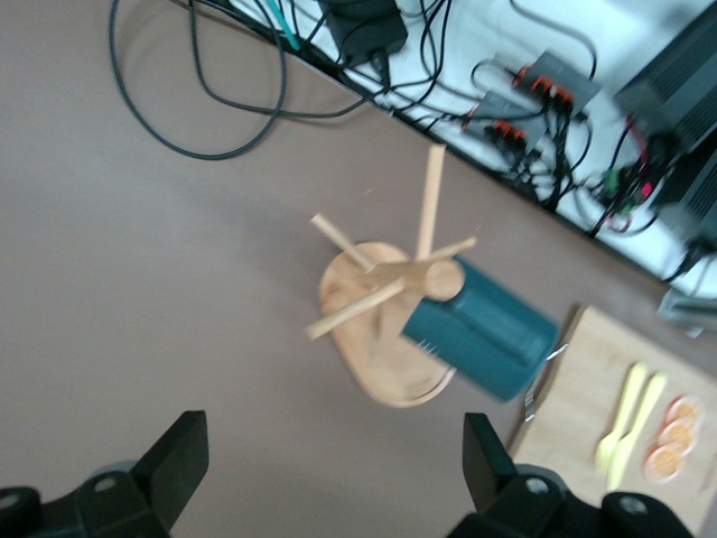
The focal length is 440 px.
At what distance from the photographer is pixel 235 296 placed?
51.9cm

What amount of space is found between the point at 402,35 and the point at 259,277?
34.6 centimetres

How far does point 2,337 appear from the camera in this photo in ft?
1.539

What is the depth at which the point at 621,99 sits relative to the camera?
1.993 feet

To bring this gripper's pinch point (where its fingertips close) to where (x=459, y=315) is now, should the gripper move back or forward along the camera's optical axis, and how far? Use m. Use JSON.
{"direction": "forward", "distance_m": 0.117}

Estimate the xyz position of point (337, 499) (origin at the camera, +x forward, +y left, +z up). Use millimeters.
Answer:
(546, 31, -285)

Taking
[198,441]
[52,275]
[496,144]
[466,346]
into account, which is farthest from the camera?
[496,144]

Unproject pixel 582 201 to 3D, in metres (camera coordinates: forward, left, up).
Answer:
(0.614, -0.313, 0.103)

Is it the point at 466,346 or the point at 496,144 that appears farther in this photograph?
the point at 496,144

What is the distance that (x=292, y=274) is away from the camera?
0.532 meters

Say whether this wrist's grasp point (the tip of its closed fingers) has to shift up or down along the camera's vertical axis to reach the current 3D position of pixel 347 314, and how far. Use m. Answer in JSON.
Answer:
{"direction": "up", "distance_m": 0.036}

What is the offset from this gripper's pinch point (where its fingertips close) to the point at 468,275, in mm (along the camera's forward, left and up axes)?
(118, -80, 61)

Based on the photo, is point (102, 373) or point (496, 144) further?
point (496, 144)

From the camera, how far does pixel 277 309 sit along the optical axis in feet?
1.734

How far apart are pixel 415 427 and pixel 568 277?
0.973 ft

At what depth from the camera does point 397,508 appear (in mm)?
561

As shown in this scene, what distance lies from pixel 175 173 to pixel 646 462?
742 millimetres

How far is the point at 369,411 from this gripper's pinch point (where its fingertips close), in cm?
40.5

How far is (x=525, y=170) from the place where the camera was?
1.889 ft

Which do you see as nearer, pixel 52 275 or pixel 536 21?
pixel 52 275

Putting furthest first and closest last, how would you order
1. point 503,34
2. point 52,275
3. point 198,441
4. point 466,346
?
1. point 503,34
2. point 52,275
3. point 466,346
4. point 198,441

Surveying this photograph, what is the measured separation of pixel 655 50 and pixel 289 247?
604 millimetres

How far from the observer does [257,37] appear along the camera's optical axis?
1.702ft

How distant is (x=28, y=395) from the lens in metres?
0.475

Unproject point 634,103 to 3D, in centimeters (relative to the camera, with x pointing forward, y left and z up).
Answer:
(59.6, -37.7, 23.6)

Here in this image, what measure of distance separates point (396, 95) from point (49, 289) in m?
0.469

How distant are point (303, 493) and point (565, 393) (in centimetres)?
37.1
